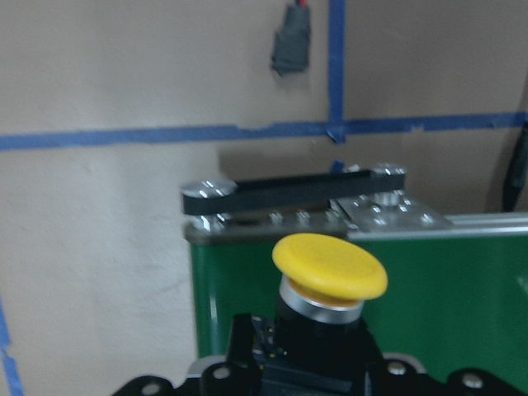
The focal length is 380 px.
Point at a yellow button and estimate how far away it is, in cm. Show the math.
Pixel: (327, 266)
Edges: (273, 258), (386, 277)
Apparent span = √((386 - 273)² + (277 - 258)²) = 115 px
True span ≈ 4.2 cm
Depth = focal length × true span / apparent span = 380 × 4.2 / 115 = 13.9 cm
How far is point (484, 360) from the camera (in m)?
0.211
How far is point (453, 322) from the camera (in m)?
0.203
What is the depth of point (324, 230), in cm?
18.8
